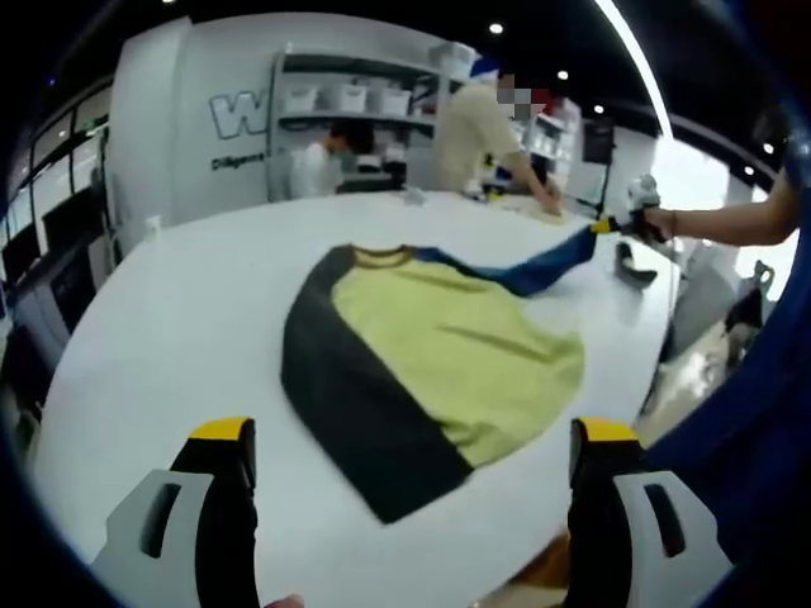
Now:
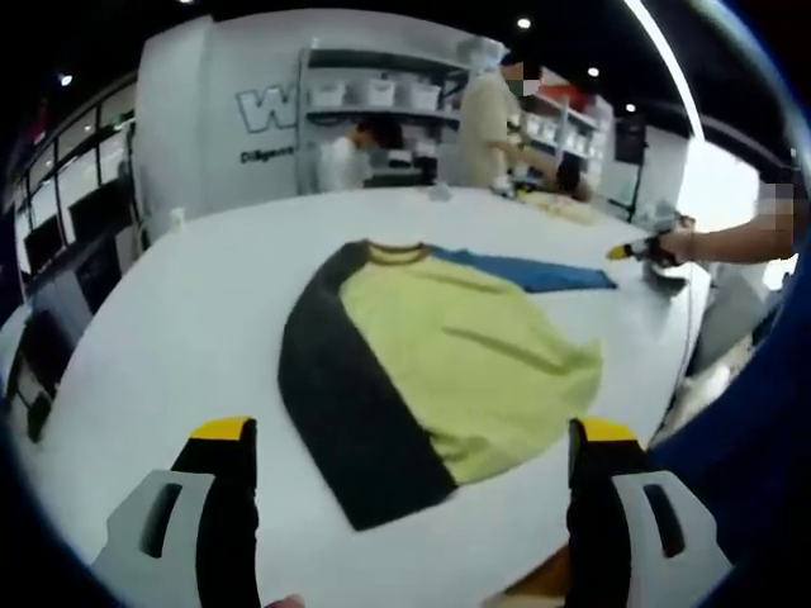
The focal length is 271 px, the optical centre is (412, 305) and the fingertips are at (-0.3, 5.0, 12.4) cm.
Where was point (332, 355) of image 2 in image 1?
[333, 353]
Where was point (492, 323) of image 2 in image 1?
[478, 319]
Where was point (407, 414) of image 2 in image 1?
[416, 407]
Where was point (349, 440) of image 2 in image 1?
[363, 435]
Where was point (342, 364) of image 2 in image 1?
[344, 361]
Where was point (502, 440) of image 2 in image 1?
[506, 423]
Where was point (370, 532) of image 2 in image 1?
[396, 521]
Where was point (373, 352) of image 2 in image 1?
[371, 350]
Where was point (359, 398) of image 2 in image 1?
[365, 394]
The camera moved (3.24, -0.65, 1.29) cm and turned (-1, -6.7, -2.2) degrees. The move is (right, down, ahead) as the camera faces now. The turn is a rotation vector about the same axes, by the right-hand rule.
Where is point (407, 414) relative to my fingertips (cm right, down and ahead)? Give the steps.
Match in image 1: (416, 407)
Lens distortion: small
Corrected for the turn = (416, 407) rotated by (1, 6.7, 2.2) degrees = (444, 403)
Parallax in x = 444 − 407 = 37 px
Pixels from centre = 444 − 412 = 32 px
Depth = (focal length × move right − pixels from centre × move ahead) / parallax = (271 × 3.24 − 32 × 1.29) / 37 = (878.04 − 41.28) / 37 = 836.76 / 37 = 22.6 cm
Right of the camera ≈ -0.4 cm
Down from the camera ≈ 9.7 cm
From the fingertips = (right, down, depth) − fingertips = (-0.4, 9.7, 22.6) − (-0.3, 5.0, 12.4) = (-0.1, 4.7, 10.2) cm
Between the fingers? no
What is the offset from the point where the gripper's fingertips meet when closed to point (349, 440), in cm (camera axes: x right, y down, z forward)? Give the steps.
Match in image 1: (363, 435)
Lens distortion: significant, but it mostly cancels in the depth
Corrected for the turn = (363, 435) rotated by (1, 6.7, 2.2) degrees = (391, 426)
Parallax in x = 391 − 349 = 42 px
Pixels from centre = 391 − 412 = -21 px
Depth = (focal length × move right − pixels from centre × move ahead) / parallax = (271 × 3.24 − (-21) × 1.29) / 42 = (878.04 − (-27.09)) / 42 = 905.13 / 42 = 21.6 cm
Right of the camera ≈ -5.6 cm
Down from the camera ≈ 12.1 cm
From the fingertips = (right, down, depth) − fingertips = (-5.6, 12.1, 21.6) − (-0.3, 5.0, 12.4) = (-5.3, 7.1, 9.2) cm
Between the fingers? no
